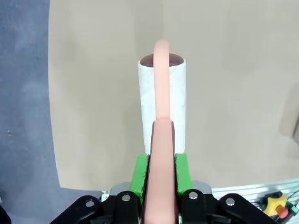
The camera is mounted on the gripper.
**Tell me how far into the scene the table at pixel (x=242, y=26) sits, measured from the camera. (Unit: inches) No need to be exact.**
Approximately 14 inches.

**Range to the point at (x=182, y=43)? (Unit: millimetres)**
Roughly 366 millimetres from the viewpoint.

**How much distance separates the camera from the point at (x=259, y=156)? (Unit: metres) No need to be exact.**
It's roughly 0.49 metres from the lens.

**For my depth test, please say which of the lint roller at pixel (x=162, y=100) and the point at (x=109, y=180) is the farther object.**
I think the point at (x=109, y=180).

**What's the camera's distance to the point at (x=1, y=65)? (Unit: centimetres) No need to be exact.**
117 centimetres, roughly.

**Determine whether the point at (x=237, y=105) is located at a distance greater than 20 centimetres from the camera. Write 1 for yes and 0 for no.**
1

